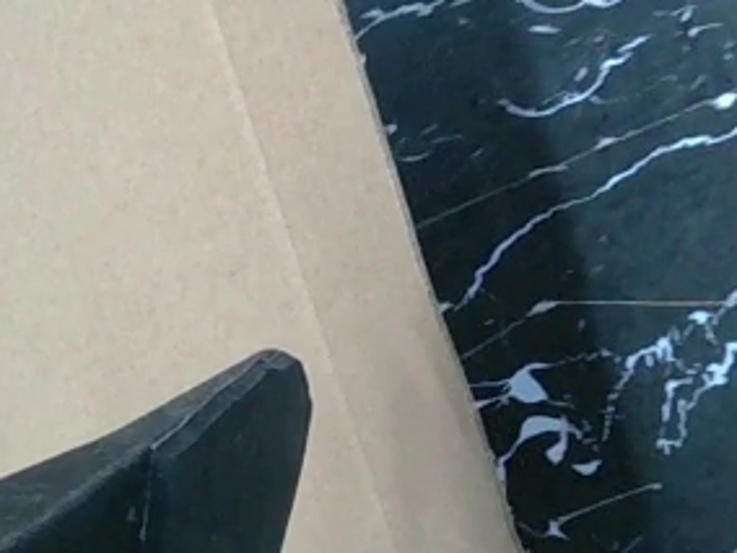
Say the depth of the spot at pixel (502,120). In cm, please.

28.4

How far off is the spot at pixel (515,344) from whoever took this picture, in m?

0.273

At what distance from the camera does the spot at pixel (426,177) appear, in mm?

293

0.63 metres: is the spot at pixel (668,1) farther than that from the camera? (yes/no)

No.

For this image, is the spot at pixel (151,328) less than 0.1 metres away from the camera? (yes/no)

No.

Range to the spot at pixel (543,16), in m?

0.282

